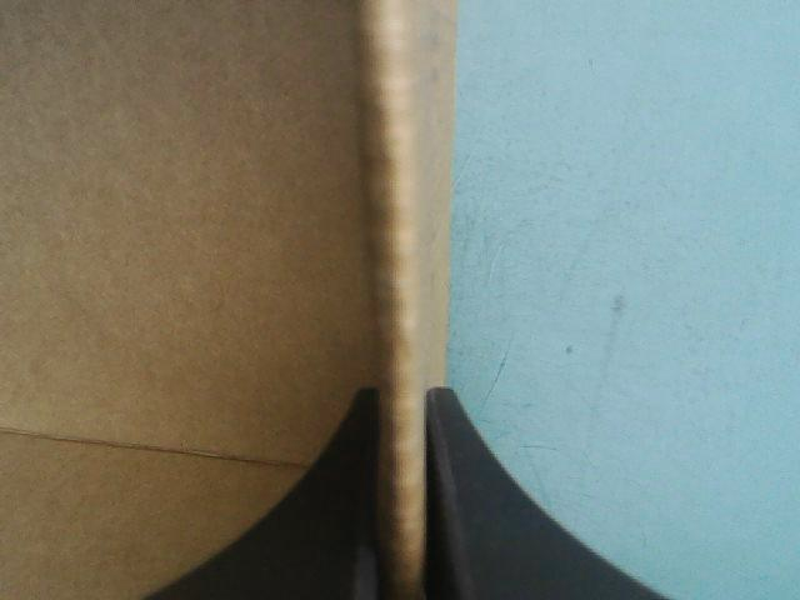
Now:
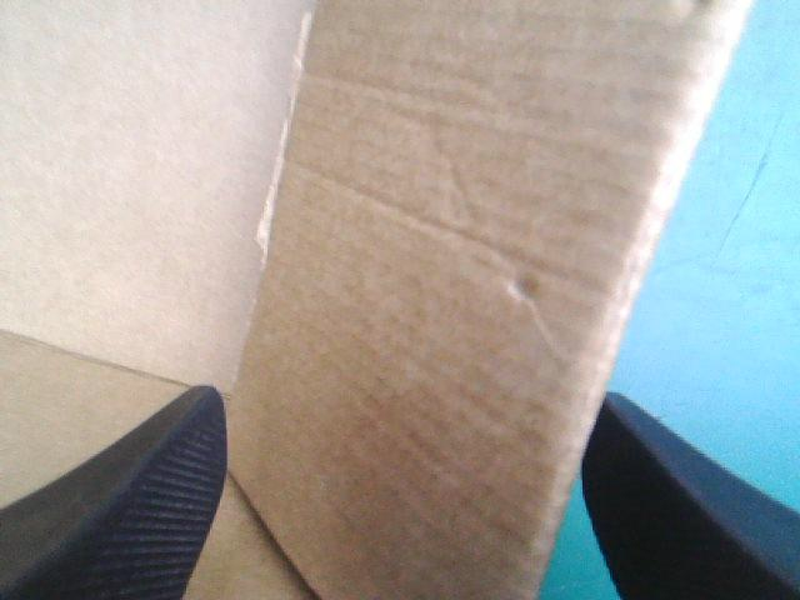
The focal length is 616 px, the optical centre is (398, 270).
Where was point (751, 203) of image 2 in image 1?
[500, 382]
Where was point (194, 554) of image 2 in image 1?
on the gripper
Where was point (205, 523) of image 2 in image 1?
on the gripper
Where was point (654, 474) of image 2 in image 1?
on the gripper
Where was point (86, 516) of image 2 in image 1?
on the gripper
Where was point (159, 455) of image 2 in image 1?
on the gripper
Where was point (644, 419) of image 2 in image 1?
on the gripper
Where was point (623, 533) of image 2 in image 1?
on the gripper
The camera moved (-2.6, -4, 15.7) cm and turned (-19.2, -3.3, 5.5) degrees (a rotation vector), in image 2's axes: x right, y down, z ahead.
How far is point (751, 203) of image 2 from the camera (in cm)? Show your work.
In image 1: (500, 382)
Lens distortion: small
With the camera's turn undone = (500, 382) rotated by (19.2, 3.3, -5.5) degrees = (537, 162)
Disparity in x = 537 − 751 = -214 px
Pixels from centre = 537 − 398 = 139 px
Depth = (focal length × move right − pixels from centre × move ahead) / disparity = (616 × (-2.6) − 139 × 15.7) / (-214) = (-1601.6 − 2182.3) / (-214) = -3783.9 / (-214) = 17.7 cm
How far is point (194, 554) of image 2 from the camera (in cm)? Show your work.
In image 1: it moves with the camera, so can't triangulate
Depth by eye ≈ 10.7 cm
